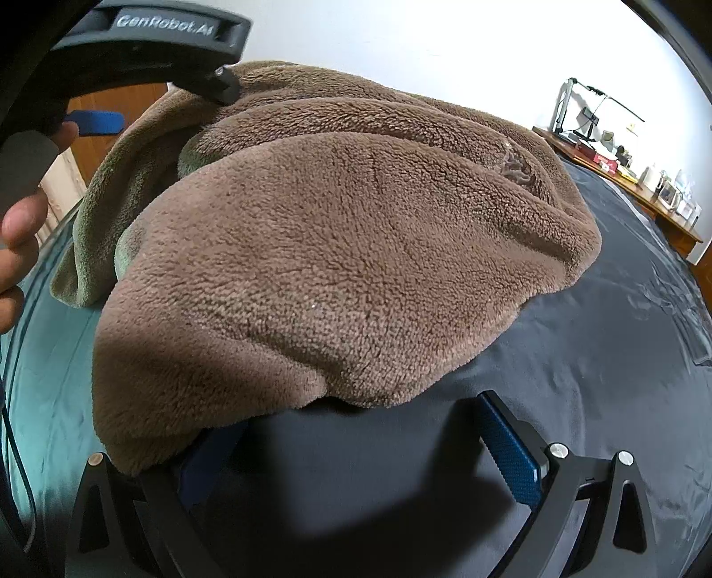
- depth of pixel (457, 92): 1039 millimetres
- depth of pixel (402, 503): 84 millimetres
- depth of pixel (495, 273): 75 millimetres
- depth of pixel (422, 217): 71 millimetres
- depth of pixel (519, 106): 1034 millimetres
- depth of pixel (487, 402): 95 millimetres
